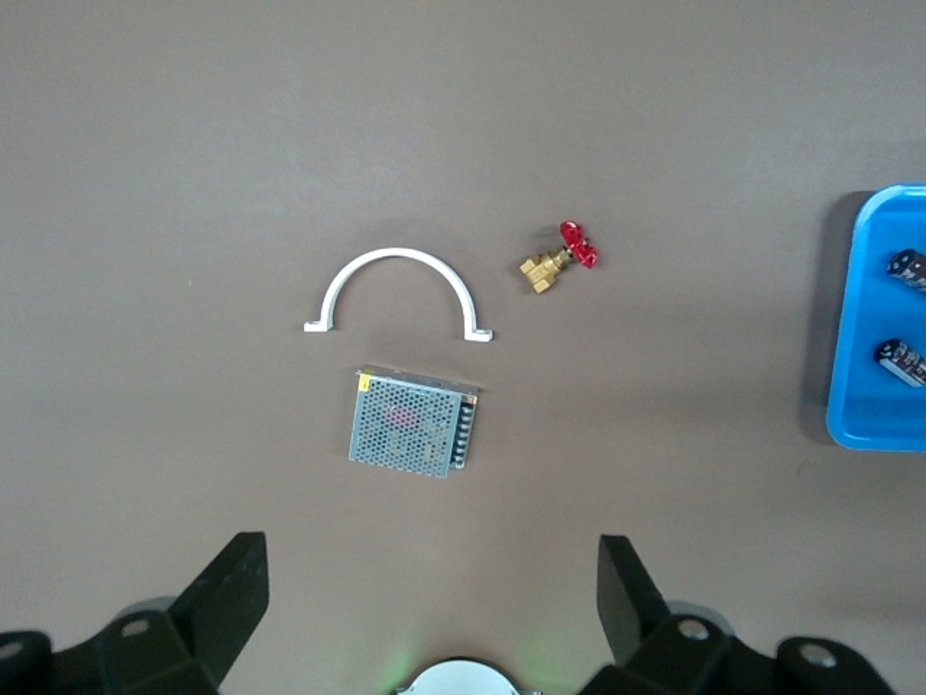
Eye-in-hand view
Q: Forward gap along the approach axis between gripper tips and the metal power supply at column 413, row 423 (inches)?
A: about 16.9 in
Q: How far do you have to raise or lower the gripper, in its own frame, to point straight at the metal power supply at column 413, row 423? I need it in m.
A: down: 0.050 m
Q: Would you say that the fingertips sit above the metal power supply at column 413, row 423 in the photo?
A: no
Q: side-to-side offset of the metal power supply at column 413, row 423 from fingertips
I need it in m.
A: left: 0.048 m
